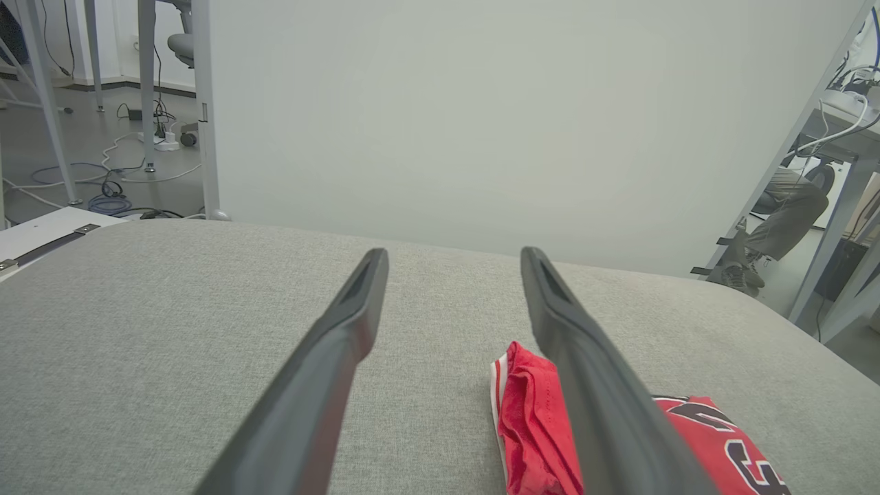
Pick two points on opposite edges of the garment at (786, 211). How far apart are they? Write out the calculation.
Actual size ≈ 38.9 cm
Opposite edges: (762, 253), (806, 179)
Size in the image = √((806 − 762)² + (253 − 179)²) = 86 px
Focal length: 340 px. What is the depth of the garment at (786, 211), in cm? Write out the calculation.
Depth = focal length × actual size ÷ size in the image = 340 × 38.9 ÷ 86 = 153.8 cm
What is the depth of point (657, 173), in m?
0.72
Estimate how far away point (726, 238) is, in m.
0.81
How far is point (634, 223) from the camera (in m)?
0.78
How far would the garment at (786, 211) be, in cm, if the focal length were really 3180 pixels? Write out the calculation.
Depth = focal length × actual size ÷ size in the image = 3180 × 38.9 ÷ 86 = 1438.4 cm
